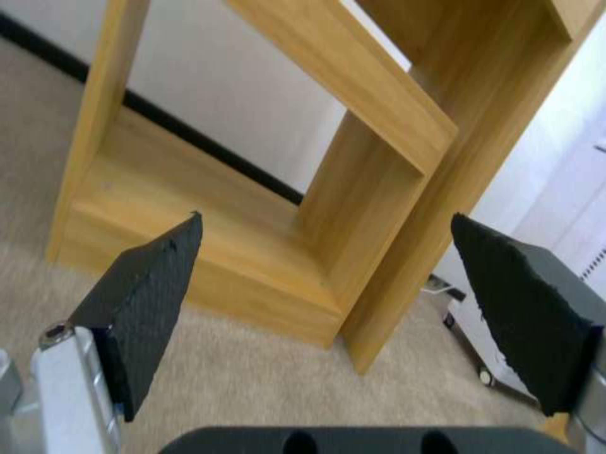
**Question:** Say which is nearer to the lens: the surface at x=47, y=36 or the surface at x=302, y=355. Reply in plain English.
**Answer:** I'd say the surface at x=302, y=355.

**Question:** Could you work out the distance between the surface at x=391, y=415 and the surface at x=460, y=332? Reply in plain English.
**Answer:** Estimated: 93 cm.

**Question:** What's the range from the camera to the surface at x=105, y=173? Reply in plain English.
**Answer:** The surface at x=105, y=173 sits about 55 cm away.

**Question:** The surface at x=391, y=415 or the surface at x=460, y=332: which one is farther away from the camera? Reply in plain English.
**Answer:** The surface at x=460, y=332, by depth.

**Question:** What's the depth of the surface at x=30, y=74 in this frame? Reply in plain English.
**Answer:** I'd estimate 79 cm.

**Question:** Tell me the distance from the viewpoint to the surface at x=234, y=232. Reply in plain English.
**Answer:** It's 68 cm away.

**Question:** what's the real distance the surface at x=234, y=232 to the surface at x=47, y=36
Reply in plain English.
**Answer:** Just about 72 cm.

